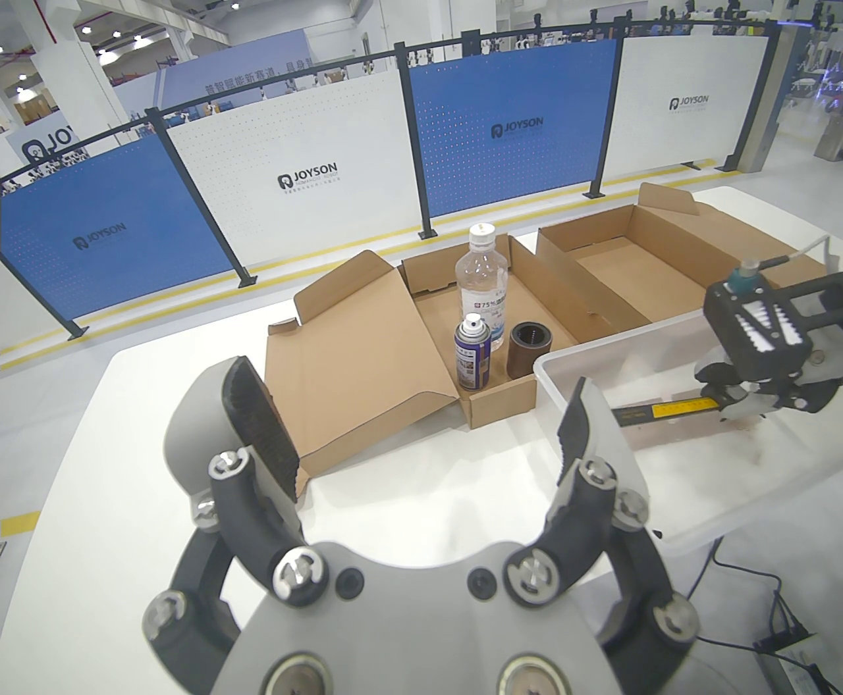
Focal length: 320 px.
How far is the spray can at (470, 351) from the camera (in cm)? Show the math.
Real size ≈ 4.3 cm
Opposite edges: (455, 353), (490, 350)
Size in the image = √((490 − 455)² + (353 − 350)²) = 35 px
Distance = focal length × real size / size in the image = 320 × 4.3 / 35 = 39.3 cm
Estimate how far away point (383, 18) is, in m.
2.25
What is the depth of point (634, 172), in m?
2.55
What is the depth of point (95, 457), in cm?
45.6
